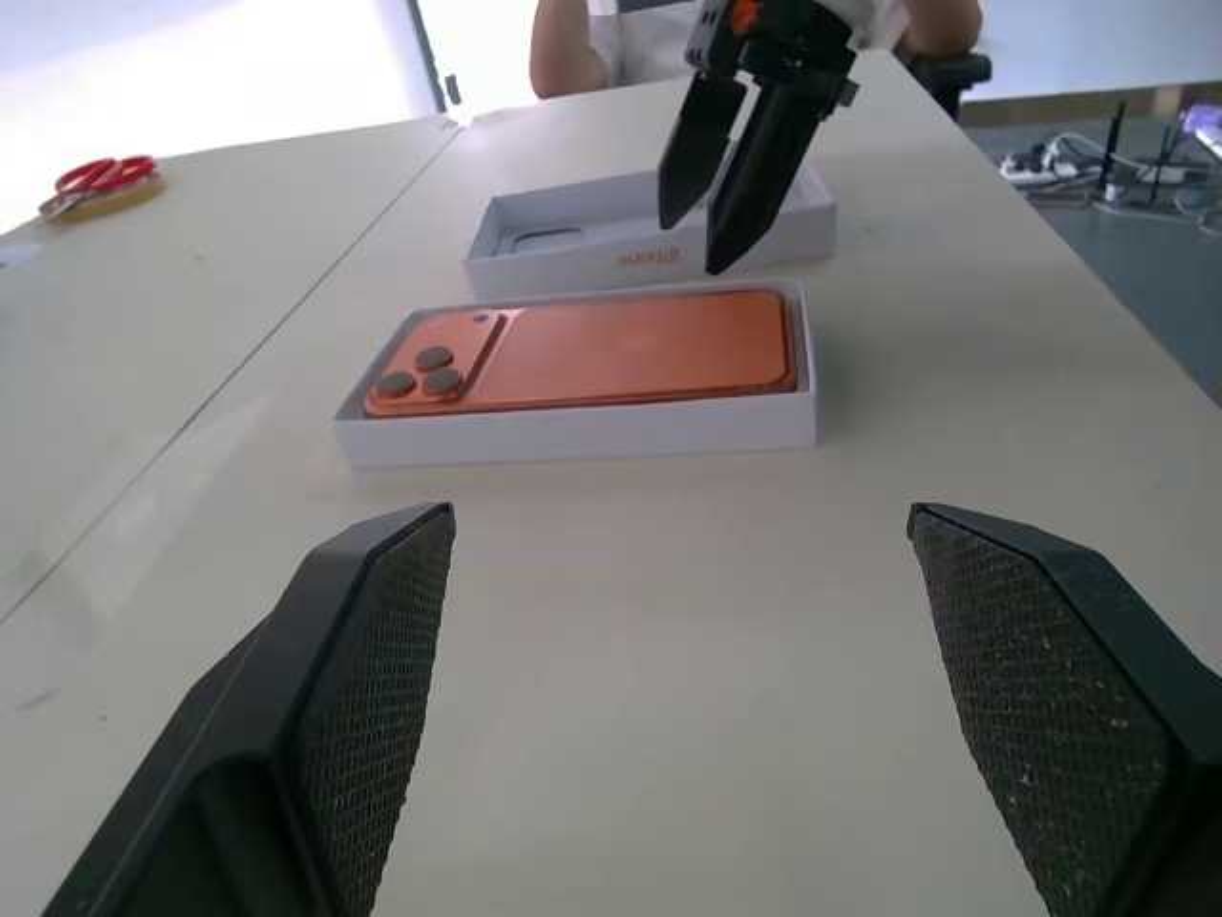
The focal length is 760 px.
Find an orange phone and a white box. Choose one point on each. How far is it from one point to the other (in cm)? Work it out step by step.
Orange phone: at (711, 344), depth ≈ 28.1 cm
White box: at (753, 421), depth ≈ 25.3 cm
Gap in the image plane ≈ 3.2 cm
Depth gap = 28.1 - 25.3 = 2.8 cm
Total distance = √(gap in the image plane² + depth gap²) = √(3.2² + 2.8²) = 4.3 cm
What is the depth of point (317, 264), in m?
0.481
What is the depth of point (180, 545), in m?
0.275
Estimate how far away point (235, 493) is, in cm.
29.5
